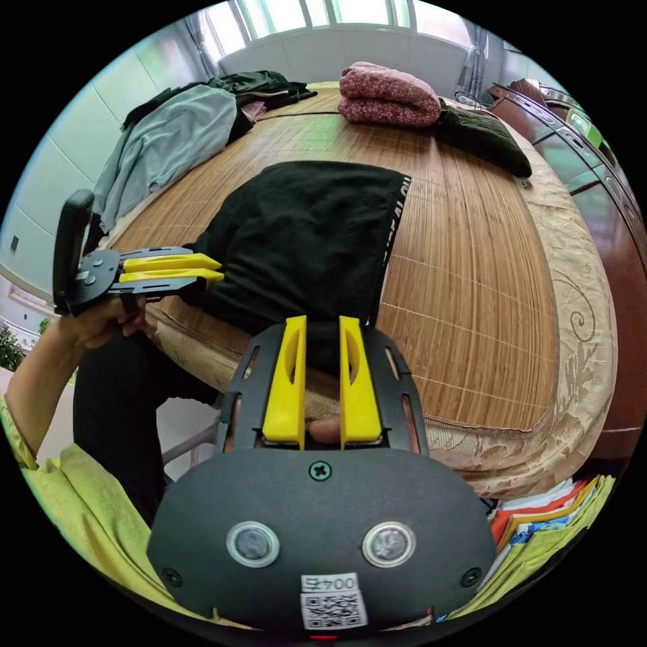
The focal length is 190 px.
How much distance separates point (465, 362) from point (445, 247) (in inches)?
6.30

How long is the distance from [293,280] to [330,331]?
68 millimetres

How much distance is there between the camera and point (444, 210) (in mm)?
235

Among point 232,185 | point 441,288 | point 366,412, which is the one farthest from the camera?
point 232,185

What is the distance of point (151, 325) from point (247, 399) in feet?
1.100

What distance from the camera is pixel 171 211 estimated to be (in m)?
0.334

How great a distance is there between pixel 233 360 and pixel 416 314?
0.738 feet

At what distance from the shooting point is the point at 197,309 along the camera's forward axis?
0.238 m

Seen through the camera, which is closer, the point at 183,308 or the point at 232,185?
the point at 183,308

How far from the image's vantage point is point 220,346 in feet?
0.715

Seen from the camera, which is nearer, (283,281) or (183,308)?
(283,281)

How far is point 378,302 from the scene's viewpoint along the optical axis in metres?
0.195

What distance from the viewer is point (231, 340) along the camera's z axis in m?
0.217

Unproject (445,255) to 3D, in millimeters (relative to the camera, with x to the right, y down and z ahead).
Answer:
(170, -99, 216)

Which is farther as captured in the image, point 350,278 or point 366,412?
point 350,278

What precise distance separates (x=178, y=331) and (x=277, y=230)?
0.207m

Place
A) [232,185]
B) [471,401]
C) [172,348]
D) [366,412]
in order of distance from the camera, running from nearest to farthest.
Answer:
[366,412] < [471,401] < [172,348] < [232,185]

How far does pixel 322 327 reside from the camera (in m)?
0.184

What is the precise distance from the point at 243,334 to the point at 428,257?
0.849 feet

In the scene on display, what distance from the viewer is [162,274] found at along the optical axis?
176 millimetres

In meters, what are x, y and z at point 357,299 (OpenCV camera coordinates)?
(0.035, -0.027, 0.180)

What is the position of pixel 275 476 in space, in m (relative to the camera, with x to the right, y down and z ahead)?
(-0.013, 0.042, 0.043)

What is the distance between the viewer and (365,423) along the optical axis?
0.207 feet
